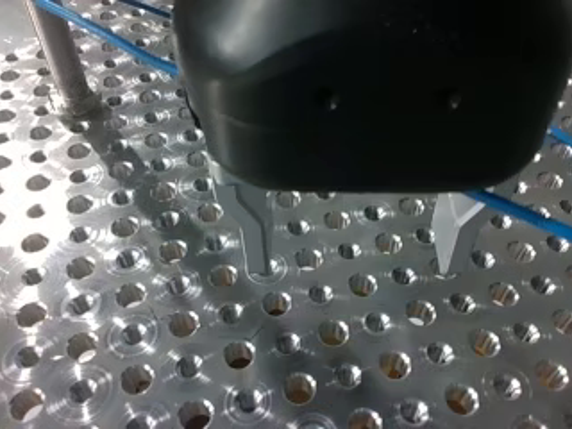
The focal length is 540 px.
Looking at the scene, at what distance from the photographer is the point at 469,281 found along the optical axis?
0.173m

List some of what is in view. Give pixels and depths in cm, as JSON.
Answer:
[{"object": "upright post", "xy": [61, 59], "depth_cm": 21.2}]

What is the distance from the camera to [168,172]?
20.7 cm

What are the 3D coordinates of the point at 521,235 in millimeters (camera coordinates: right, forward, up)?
(82, 186, -7)

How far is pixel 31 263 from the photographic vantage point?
0.180 metres

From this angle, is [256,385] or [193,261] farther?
[193,261]

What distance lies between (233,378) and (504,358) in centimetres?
7.9

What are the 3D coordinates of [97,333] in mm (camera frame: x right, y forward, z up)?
(-55, 162, -35)

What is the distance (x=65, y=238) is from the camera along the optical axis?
18.6cm

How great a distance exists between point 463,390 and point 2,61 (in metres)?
0.237

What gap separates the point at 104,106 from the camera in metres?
0.233

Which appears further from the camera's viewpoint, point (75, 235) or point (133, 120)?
point (133, 120)

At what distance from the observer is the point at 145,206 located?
0.643 ft

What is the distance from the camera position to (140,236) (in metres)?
0.187

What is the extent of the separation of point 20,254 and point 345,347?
110mm

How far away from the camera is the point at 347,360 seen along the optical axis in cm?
15.5

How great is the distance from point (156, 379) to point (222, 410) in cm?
2.1
